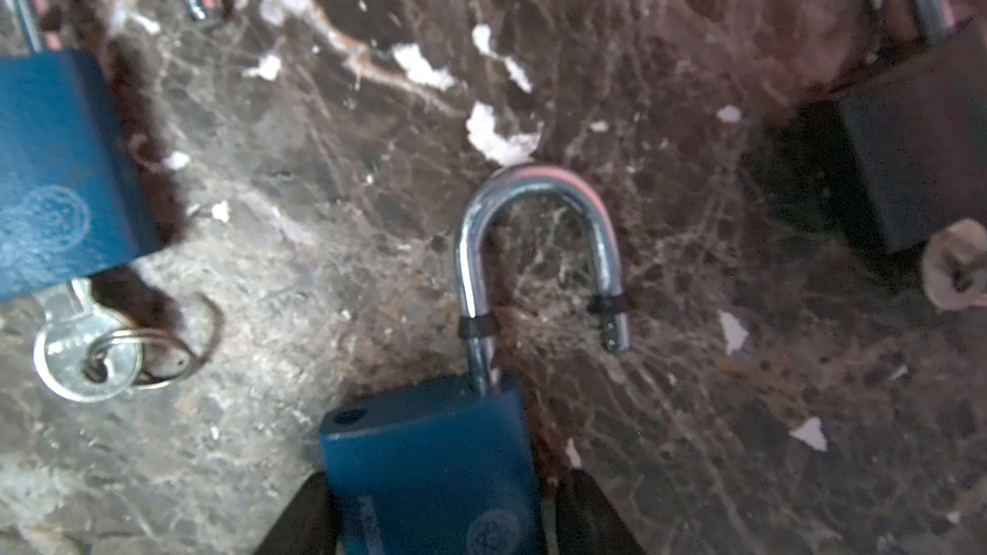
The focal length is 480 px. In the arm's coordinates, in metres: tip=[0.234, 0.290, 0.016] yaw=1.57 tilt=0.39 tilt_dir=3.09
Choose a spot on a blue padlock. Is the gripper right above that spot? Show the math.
Blue padlock: at (425, 448)
Going straight down, the gripper lands at: (438, 498)
Offset right in the picture ≈ -0.003 m
Offset up in the picture ≈ 0.015 m
Picture right, in the arm's axes = (cos(yaw), sin(yaw)) = (cos(1.57), sin(1.57)) = (0.001, 1.000)
Picture up, in the arm's axes = (-sin(yaw), cos(yaw)) = (-1.000, 0.001)
Move = offset right * picture right + offset up * picture up = -0.003 * (0.001, 1.000) + 0.015 * (-1.000, 0.001) = (-0.015, -0.003) m
Goal = tip + move = (0.234, 0.290) + (-0.015, -0.003) = (0.219, 0.287) m
Length of the move = sqrt((-0.015)^2 + (-0.003)^2) = 0.015 m
Lined up (within 0.02 m)? 0.015 < 0.02, so yes
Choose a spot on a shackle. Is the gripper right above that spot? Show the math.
Shackle: at (537, 179)
Going straight down, the gripper lands at: (438, 498)
Offset right in the picture ≈ 0.018 m
Offset up in the picture ≈ 0.059 m
Picture right, in the arm's axes = (cos(yaw), sin(yaw)) = (cos(1.57), sin(1.57)) = (0.001, 1.000)
Picture up, in the arm's axes = (-sin(yaw), cos(yaw)) = (-1.000, 0.001)
Move = offset right * picture right + offset up * picture up = 0.018 * (0.001, 1.000) + 0.059 * (-1.000, 0.001) = (-0.059, 0.018) m
Goal = tip + move = (0.234, 0.290) + (-0.059, 0.018) = (0.175, 0.308) m
Length of the move = sqrt((-0.059)^2 + 0.018^2) = 0.062 m
Lined up (within 0.02 m)? 0.062 >= 0.02, so no
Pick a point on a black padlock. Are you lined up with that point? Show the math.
Black padlock: at (922, 139)
Going straight down, the gripper lands at: (438, 498)
Offset right in the picture ≈ 0.082 m
Offset up in the picture ≈ 0.065 m
Picture right, in the arm's axes = (cos(yaw), sin(yaw)) = (cos(1.57), sin(1.57)) = (0.001, 1.000)
Picture up, in the arm's axes = (-sin(yaw), cos(yaw)) = (-1.000, 0.001)
Move = offset right * picture right + offset up * picture up = 0.082 * (0.001, 1.000) + 0.065 * (-1.000, 0.001) = (-0.065, 0.082) m
Goal = tip + move = (0.234, 0.290) + (-0.065, 0.082) = (0.169, 0.372) m
Length of the move = sqrt((-0.065)^2 + 0.082^2) = 0.105 m
Lined up (within 0.02 m)? 0.105 >= 0.02, so no
